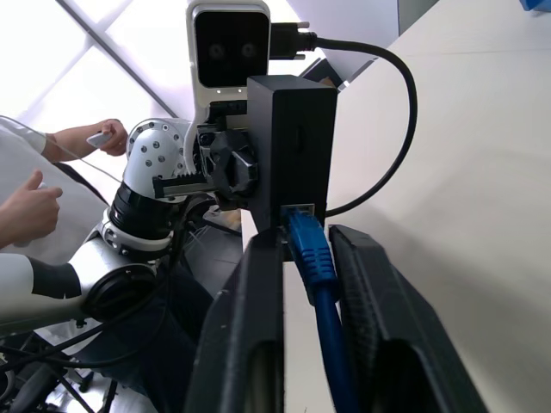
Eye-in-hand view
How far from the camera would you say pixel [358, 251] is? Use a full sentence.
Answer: The distance from the camera to pixel [358, 251] comes out to 0.077 m.
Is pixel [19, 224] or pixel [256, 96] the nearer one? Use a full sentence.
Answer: Between pixel [19, 224] and pixel [256, 96], the one that comes first in depth is pixel [256, 96].
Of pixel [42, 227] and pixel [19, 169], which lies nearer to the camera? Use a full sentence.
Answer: Between pixel [42, 227] and pixel [19, 169], the one closer to the camera is pixel [42, 227].
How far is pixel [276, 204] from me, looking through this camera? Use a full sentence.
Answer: In camera coordinates, pixel [276, 204] has a depth of 0.114 m.
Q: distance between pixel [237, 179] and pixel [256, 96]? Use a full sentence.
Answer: distance from pixel [237, 179] to pixel [256, 96] is roughly 0.032 m
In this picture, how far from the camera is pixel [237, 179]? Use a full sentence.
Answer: The camera sees pixel [237, 179] at a depth of 0.131 m.
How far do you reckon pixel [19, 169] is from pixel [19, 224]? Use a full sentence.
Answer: The estimated distance from pixel [19, 224] to pixel [19, 169] is 0.235 m.
